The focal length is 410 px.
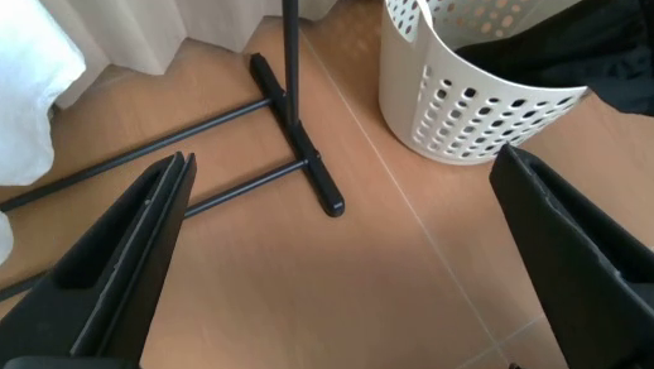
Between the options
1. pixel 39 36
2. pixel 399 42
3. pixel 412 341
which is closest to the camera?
pixel 39 36

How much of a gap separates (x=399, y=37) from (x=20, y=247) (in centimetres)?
77.5

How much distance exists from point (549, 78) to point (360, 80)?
1.400 feet

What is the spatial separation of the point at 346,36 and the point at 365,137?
28.9 centimetres

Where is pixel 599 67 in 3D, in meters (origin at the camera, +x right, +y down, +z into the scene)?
(0.370, -0.159, 0.568)

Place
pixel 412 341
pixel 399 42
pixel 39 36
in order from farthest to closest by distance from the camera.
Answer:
pixel 412 341
pixel 399 42
pixel 39 36

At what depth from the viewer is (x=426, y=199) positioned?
831 millimetres

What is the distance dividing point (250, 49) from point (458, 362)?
776mm

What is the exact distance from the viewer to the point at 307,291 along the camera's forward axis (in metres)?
0.75

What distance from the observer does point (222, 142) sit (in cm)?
85.9

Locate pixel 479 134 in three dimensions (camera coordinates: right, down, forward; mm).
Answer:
(253, -83, 695)

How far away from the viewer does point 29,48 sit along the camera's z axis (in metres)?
0.45

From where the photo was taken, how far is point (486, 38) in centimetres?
92.6

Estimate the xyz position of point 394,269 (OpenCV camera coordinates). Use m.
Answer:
(0.125, 0.158, 0.770)

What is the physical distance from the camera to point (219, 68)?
933mm

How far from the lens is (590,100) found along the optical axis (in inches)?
37.14

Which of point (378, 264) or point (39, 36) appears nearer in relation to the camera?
point (39, 36)

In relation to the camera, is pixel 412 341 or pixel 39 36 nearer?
pixel 39 36

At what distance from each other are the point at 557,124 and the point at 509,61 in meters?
0.31

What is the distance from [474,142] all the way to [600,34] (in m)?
0.24

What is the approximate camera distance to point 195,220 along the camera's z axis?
788 millimetres

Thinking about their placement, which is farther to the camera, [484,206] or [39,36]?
[484,206]

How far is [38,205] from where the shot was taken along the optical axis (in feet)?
2.58
